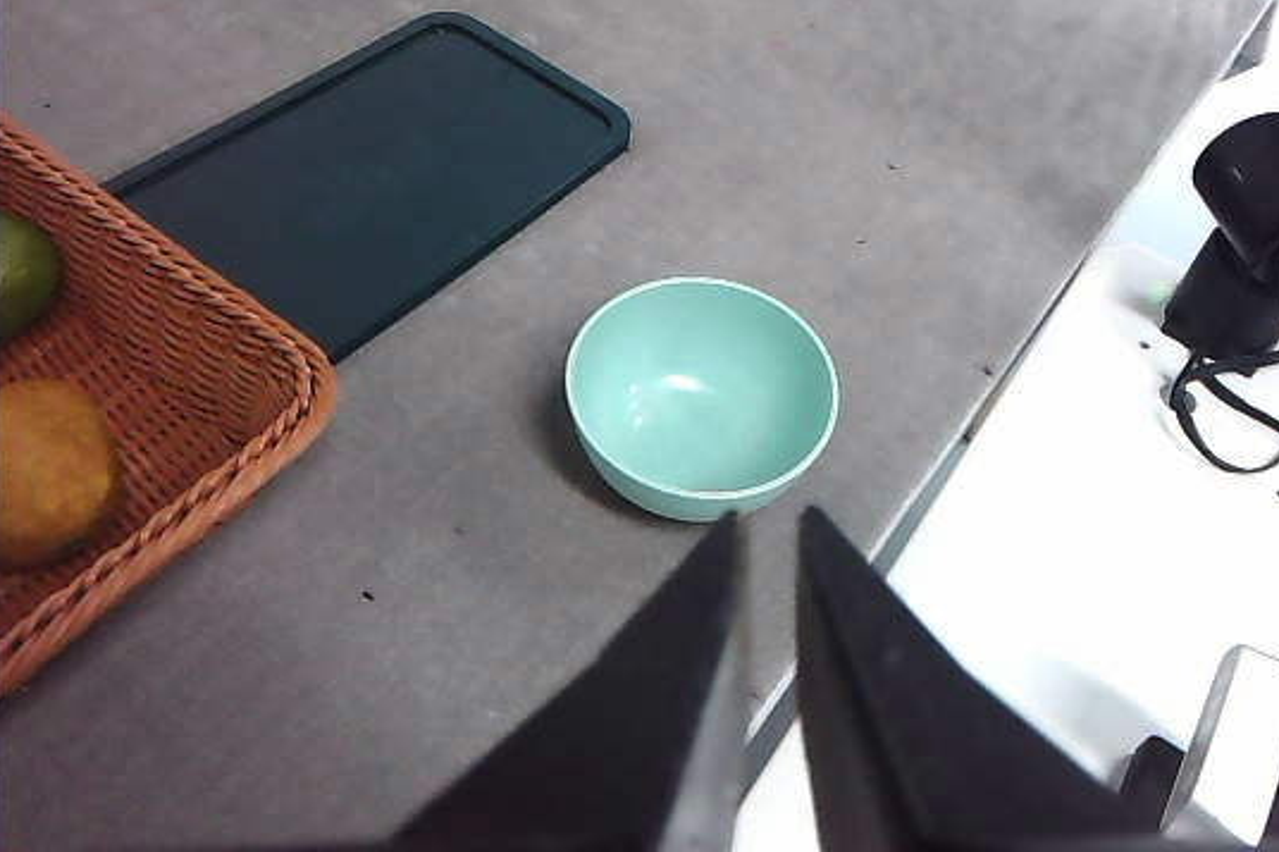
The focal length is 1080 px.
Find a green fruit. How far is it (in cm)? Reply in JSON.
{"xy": [27, 266], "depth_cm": 45.7}
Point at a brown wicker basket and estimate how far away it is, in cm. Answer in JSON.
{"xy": [213, 392], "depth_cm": 46.0}
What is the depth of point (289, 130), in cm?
60.3
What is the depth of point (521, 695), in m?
0.42
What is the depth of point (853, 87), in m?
0.73
